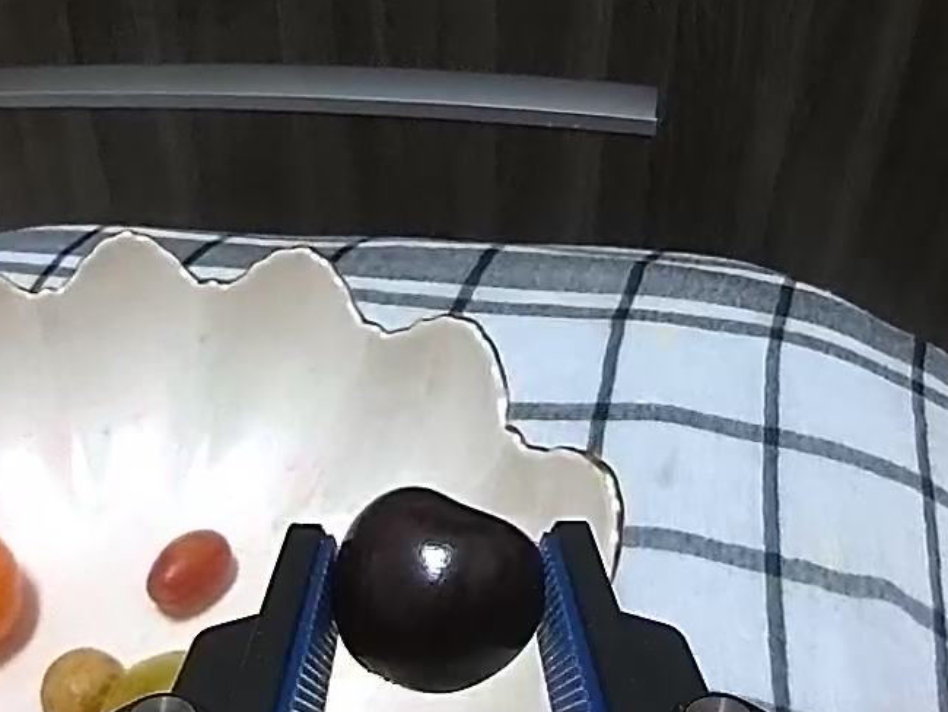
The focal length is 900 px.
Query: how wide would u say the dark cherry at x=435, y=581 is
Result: 2.7 cm
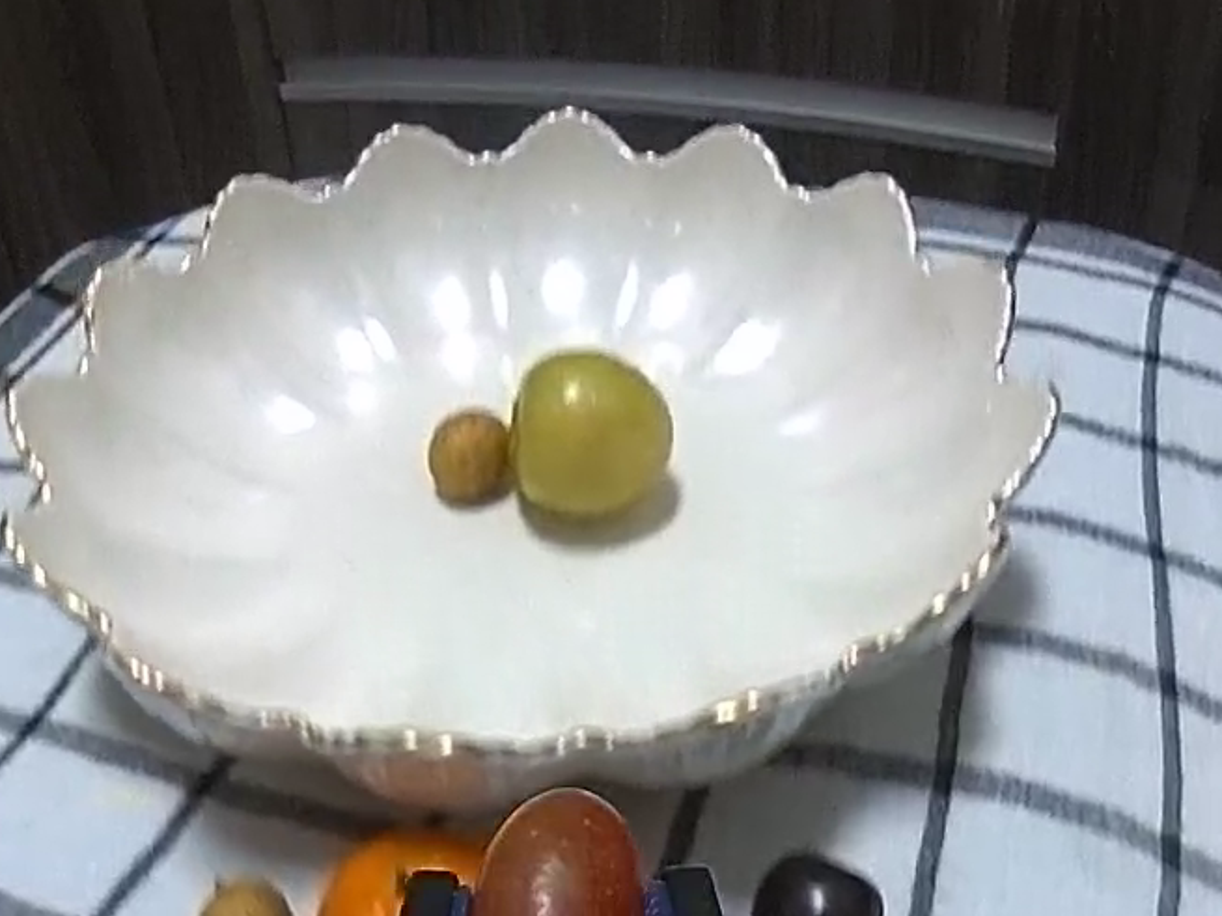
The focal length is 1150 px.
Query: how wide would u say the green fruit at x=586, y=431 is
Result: 4.4 cm
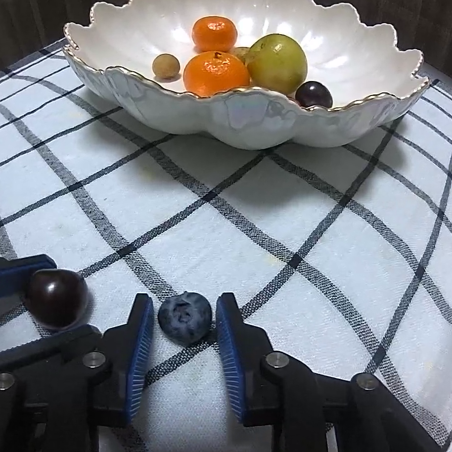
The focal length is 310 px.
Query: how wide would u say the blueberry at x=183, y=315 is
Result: 2.1 cm
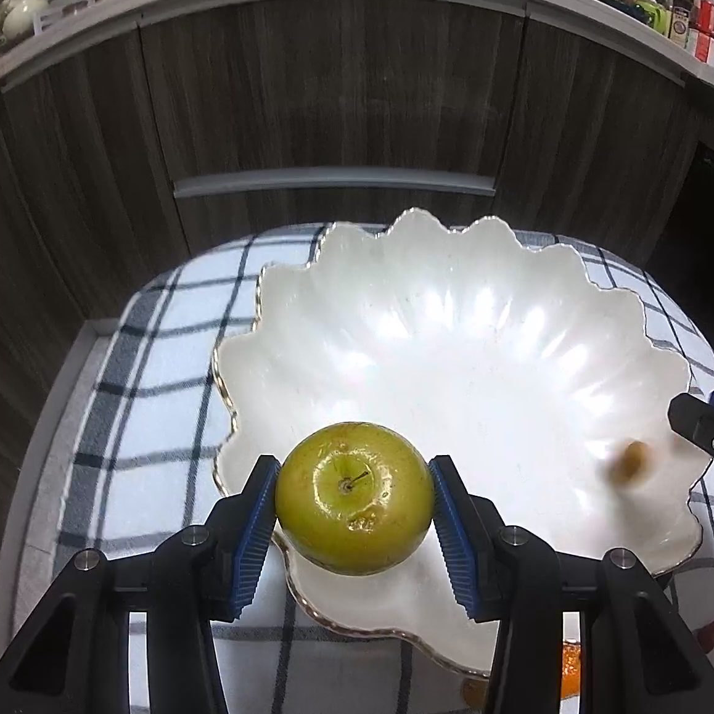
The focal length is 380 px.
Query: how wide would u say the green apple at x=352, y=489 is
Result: 4.4 cm
